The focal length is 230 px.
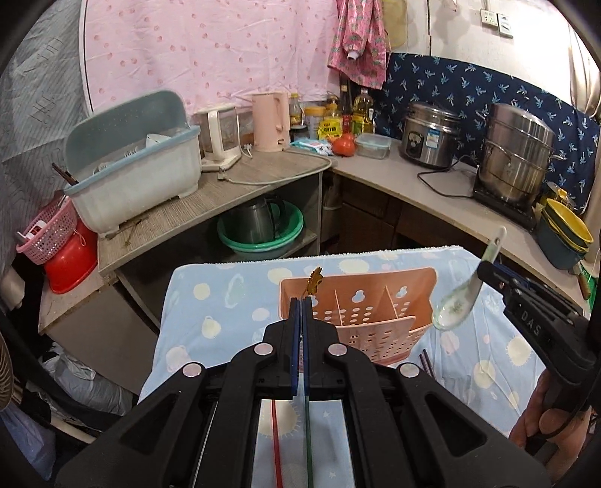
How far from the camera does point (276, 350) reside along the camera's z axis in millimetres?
81

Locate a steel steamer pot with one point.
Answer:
[517, 154]

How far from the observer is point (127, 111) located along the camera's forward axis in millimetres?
445

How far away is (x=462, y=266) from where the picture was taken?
41.4cm

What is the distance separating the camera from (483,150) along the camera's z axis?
1.906 feet

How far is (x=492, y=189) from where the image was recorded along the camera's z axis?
58.1 centimetres

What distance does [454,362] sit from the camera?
0.917ft

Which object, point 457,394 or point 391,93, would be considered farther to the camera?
point 391,93

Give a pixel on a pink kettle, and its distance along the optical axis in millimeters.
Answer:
(269, 122), 788 millimeters

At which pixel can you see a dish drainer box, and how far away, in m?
[135,180], 0.448 m

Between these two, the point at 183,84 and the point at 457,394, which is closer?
the point at 457,394

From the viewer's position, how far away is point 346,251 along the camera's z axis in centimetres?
115.5

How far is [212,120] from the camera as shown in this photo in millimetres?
615

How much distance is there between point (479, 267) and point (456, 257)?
33.5cm

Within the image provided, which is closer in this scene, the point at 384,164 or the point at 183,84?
the point at 183,84

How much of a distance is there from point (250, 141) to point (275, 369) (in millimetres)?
999

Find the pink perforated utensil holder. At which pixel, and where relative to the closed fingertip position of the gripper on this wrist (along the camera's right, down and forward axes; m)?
(375, 300), offset (0.098, 0.040, 0.156)

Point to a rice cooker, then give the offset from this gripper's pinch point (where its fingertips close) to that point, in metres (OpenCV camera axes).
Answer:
(431, 135), offset (0.509, -0.456, 0.596)

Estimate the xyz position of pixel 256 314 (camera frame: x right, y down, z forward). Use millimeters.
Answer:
(-76, 121, 377)

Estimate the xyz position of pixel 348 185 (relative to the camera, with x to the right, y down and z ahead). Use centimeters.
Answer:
(19.7, -24.6, 93.7)

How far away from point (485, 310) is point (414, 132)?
72.7 centimetres

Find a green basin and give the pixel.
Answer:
[290, 224]

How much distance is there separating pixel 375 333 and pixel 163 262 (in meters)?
0.84
